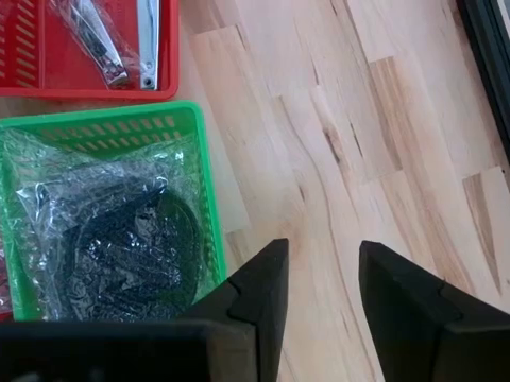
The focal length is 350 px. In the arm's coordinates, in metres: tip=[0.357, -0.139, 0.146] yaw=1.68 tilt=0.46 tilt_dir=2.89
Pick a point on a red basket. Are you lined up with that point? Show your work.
Red basket: pixel (22, 58)
Spot straight below the gripper: (269, 229)
Gap right in the picture ≈ -0.166 m
Gap up in the picture ≈ 0.112 m
Picture right, in the arm's axes = (cos(yaw), sin(yaw)) = (cos(1.68), sin(1.68)) = (-0.109, 0.994)
Picture up, in the arm's axes = (-sin(yaw), cos(yaw)) = (-0.994, -0.109)
Move = gap right × picture right + gap up × picture up = -0.166 × (-0.109, 0.994) + 0.112 × (-0.994, -0.109) = (-0.093, -0.177) m
Target = tip + move = (0.357, -0.139) + (-0.093, -0.177) = (0.264, -0.316) m
Distance to move = √((-0.093)² + (-0.177)²) = 0.200 m
Lined up (within 0.02 m)? 0.200 ≥ 0.02, so no
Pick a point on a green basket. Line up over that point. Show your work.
Green basket: pixel (103, 133)
Spot straight below the gripper: (269, 229)
Gap right in the picture ≈ -0.105 m
Gap up in the picture ≈ 0.059 m
Picture right, in the arm's axes = (cos(yaw), sin(yaw)) = (cos(1.68), sin(1.68)) = (-0.109, 0.994)
Picture up, in the arm's axes = (-sin(yaw), cos(yaw)) = (-0.994, -0.109)
Move = gap right × picture right + gap up × picture up = -0.105 × (-0.109, 0.994) + 0.059 × (-0.994, -0.109) = (-0.047, -0.111) m
Target = tip + move = (0.357, -0.139) + (-0.047, -0.111) = (0.310, -0.250) m
Distance to move = √((-0.047)² + (-0.111)²) = 0.121 m
Lined up before the move (within 0.02 m)? 0.121 ≥ 0.02, so no
